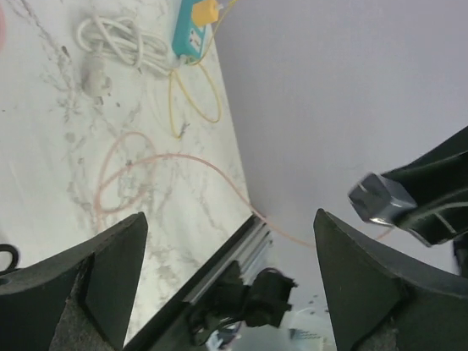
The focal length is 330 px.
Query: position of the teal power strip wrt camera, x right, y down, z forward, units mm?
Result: (-81, -240, 591)
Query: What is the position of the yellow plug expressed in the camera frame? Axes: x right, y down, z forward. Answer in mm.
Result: (-51, -298, 600)
